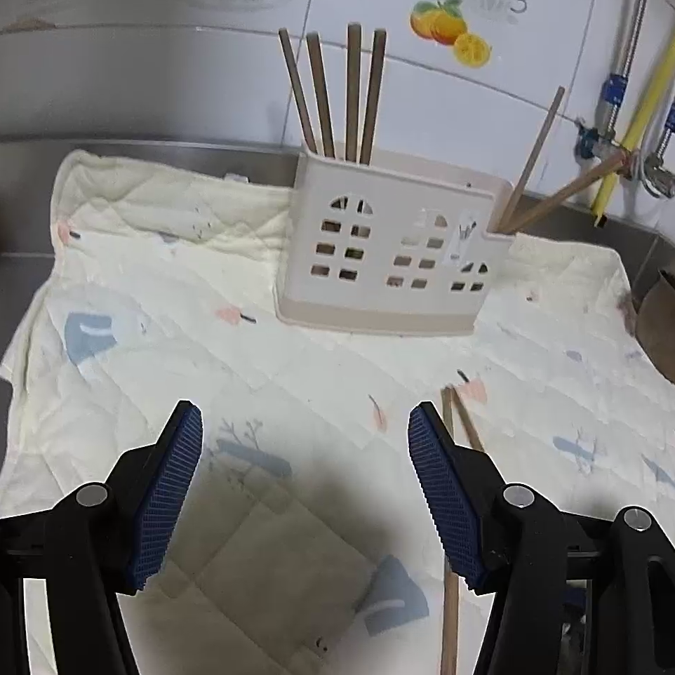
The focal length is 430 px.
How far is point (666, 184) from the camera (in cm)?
42.0
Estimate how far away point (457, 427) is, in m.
0.291
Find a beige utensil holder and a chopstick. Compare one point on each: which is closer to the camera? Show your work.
Beige utensil holder: at (392, 248), depth ≈ 32.2 cm
Chopstick: at (287, 48), depth ≈ 29.1 cm
Comparison: 29.1 < 32.2
Closer to the camera: chopstick
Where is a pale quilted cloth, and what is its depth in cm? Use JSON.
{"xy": [287, 627], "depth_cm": 16.1}
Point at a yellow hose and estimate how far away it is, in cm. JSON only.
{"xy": [634, 139], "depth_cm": 43.2}
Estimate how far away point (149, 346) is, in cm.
29.8
